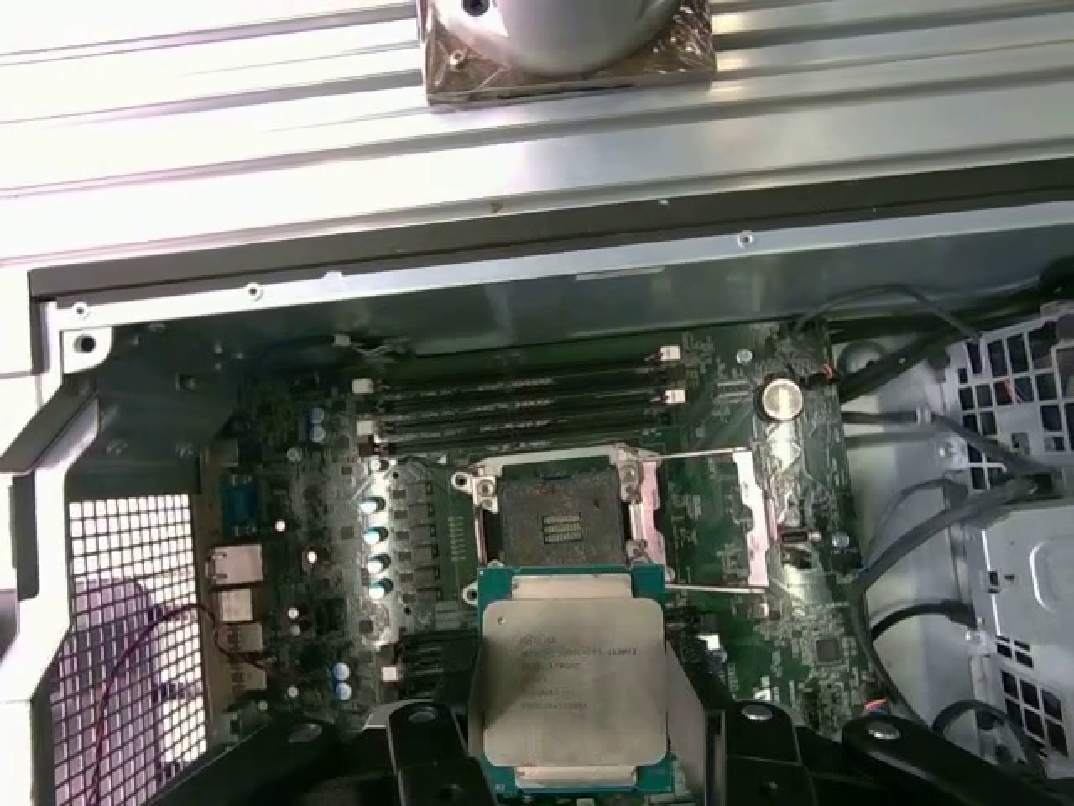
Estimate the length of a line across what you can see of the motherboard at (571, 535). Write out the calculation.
Physical size: about 30.1 cm
Edge pixels: (219, 547), (855, 527)
Size in the image = sqrt((855 - 219)^2 + (547 - 527)^2) = 636 px
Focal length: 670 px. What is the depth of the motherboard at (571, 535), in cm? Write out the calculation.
Depth = focal length * physical size / size in the image = 670 * 30.1 / 636 = 31.7 cm
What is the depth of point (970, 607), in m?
0.327
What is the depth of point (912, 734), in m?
0.103
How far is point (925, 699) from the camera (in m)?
0.329
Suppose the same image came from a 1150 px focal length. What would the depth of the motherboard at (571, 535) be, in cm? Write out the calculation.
Depth = focal length * physical size / size in the image = 1150 * 30.1 / 636 = 54.4 cm
